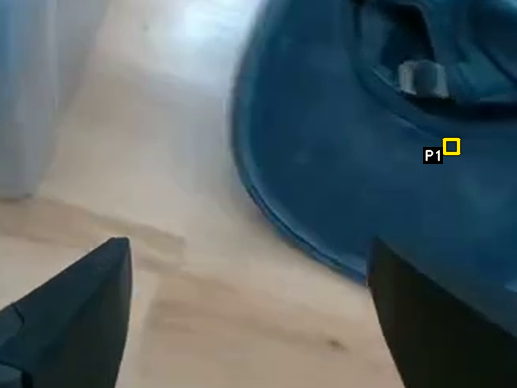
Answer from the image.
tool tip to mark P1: 14.9cm.
